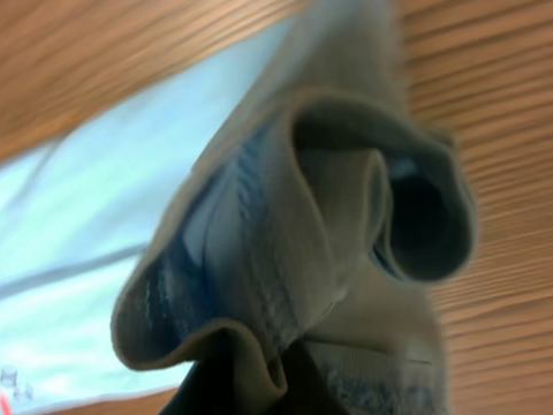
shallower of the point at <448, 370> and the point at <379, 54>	the point at <379, 54>
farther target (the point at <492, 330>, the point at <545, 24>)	the point at <492, 330>
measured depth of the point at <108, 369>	23 cm
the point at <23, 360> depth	22 cm
